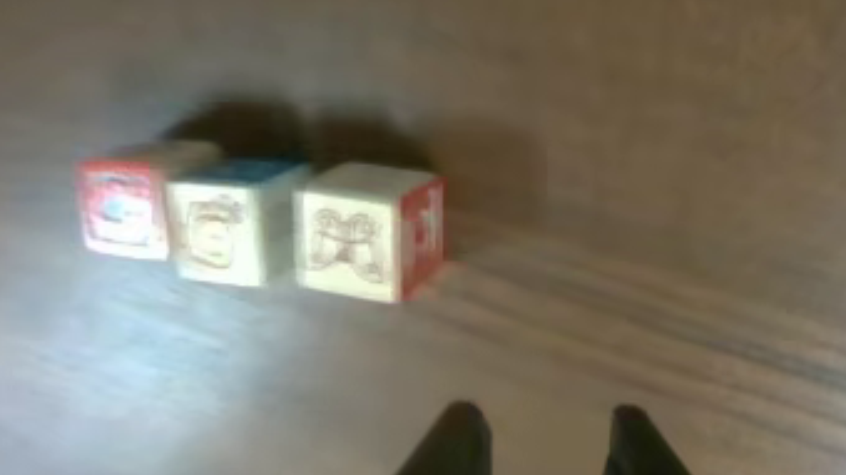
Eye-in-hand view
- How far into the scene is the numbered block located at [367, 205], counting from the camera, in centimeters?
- 21.6 centimeters
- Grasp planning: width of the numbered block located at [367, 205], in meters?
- 0.041 meters
